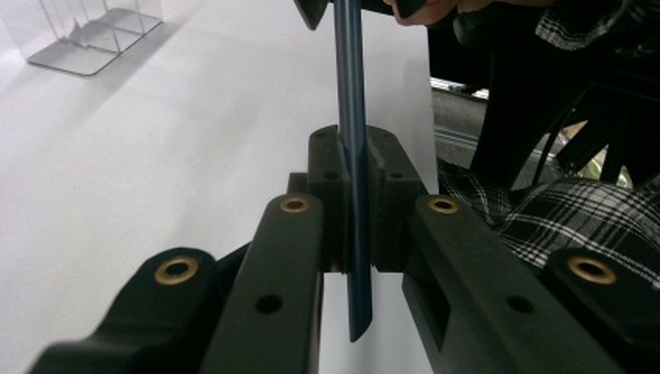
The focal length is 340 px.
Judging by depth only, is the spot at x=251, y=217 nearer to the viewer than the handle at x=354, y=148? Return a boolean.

False

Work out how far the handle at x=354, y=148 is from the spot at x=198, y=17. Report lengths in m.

Close to 0.369 m.

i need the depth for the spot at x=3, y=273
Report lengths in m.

0.172 m from the camera.

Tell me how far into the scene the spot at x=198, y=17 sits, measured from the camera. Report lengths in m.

Approximately 0.382 m.

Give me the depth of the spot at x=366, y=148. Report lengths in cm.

10.4 cm.

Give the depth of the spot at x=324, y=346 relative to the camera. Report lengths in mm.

Close to 175 mm.

